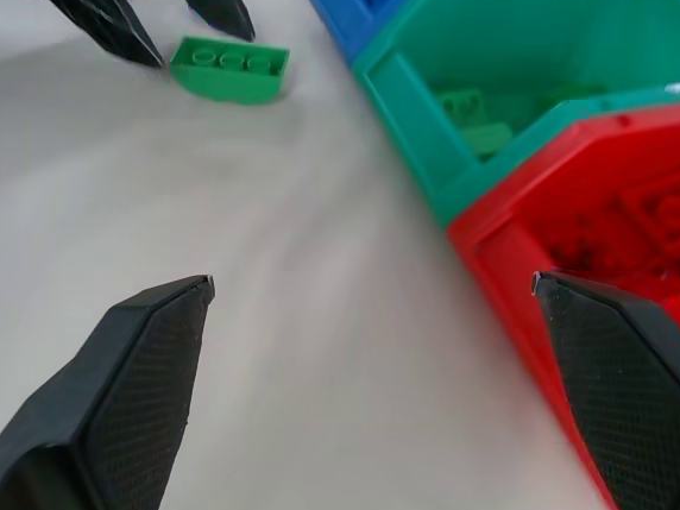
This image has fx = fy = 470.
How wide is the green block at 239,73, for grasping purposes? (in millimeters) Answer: About 30mm
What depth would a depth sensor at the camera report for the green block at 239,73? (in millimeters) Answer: About 249mm
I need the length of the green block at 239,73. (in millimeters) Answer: About 57mm
